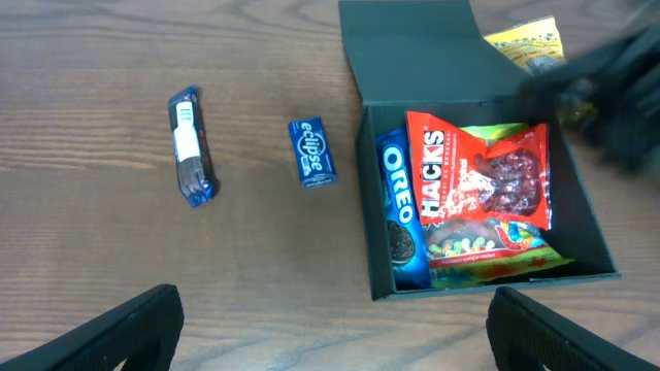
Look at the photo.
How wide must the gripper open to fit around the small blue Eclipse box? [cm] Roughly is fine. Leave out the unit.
4

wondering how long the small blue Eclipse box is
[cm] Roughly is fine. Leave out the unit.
8

